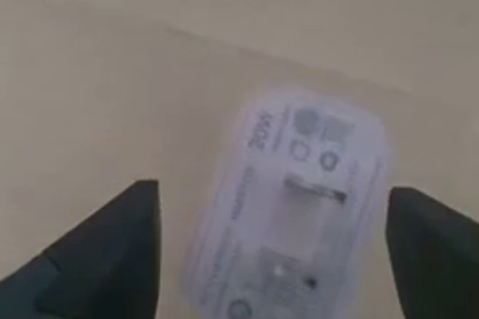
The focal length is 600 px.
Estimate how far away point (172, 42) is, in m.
0.135
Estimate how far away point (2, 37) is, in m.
0.133
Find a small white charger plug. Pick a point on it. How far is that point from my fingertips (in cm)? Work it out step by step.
Where the fingertips would meet: pixel (293, 220), depth ≈ 10.9 cm
Small white charger plug: pixel (288, 226), depth ≈ 13.4 cm
Forward = object depth − fingertip depth = 13.4 − 10.9 = 2.5 cm
Right of the fingertips ≈ 0.1 cm
Down from the fingertips ≈ 0.6 cm
Distance = √(forward² + right² + down²) = √(2.5² + 0.1² + 0.6²) = 2.6 cm
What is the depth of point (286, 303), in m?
0.133
